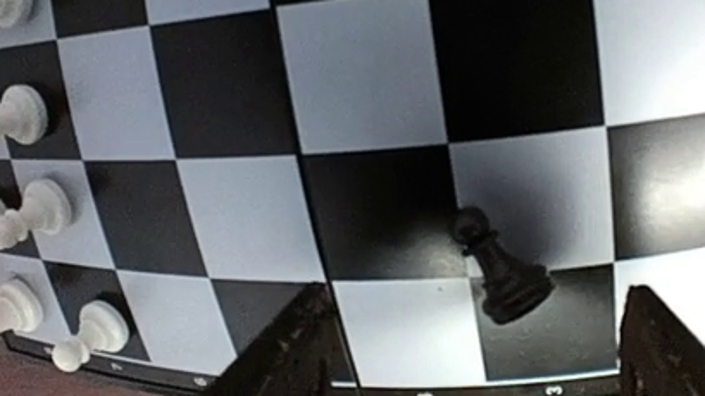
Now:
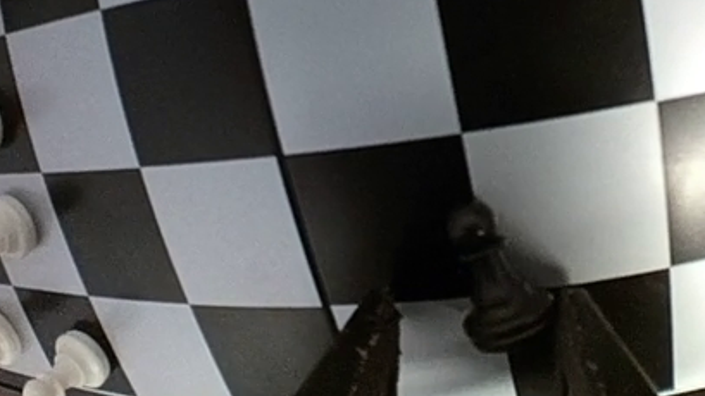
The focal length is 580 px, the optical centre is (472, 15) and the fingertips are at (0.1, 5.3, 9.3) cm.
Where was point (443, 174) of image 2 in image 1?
[433, 177]
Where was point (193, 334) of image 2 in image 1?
[210, 305]
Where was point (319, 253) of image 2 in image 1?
[326, 238]
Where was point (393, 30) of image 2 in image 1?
[398, 58]
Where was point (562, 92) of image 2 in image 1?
[531, 115]
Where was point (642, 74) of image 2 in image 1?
[595, 104]
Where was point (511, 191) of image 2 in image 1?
[485, 193]
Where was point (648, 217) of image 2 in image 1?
[597, 221]
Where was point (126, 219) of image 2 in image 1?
[158, 203]
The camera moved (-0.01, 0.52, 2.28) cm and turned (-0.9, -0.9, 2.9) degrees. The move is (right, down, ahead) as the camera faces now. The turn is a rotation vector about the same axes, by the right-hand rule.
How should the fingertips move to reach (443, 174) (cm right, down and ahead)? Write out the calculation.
Same point in image 1: (433, 177)
Lens distortion: small
Corrected for the turn = (433, 177) rotated by (0.9, 0.9, -2.9) degrees = (450, 169)
Shift in x = 450 - 443 = 7 px, too small to triangulate
Depth: about 9.3 cm
Right of the camera = (x - centre x) * depth / focal length = (443 - 472) * 9.3 / 580 = -0.5 cm
Down from the camera = (y - centre y) * depth / focal length = (174 - 15) * 9.3 / 580 = 2.5 cm
Offset = (right, down, depth) - fingertips = (-0.5, 2.5, 9.3) - (0.1, 5.3, 9.3) = (-0.6, -2.8, 0.0) cm
If I closed now, would that point be between the fingertips? no
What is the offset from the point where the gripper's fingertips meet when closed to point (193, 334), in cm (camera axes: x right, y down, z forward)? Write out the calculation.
Same point in image 1: (210, 305)
Lens distortion: too large to triangulate
Depth: about 10.3 cm
Right of the camera: about -6.1 cm
Down from the camera: about 7.0 cm
Offset = (right, down, depth) - fingertips = (-6.1, 7.0, 10.3) - (0.1, 5.3, 9.3) = (-6.2, 1.7, 1.0) cm
If I closed now, would that point be between the fingertips? no
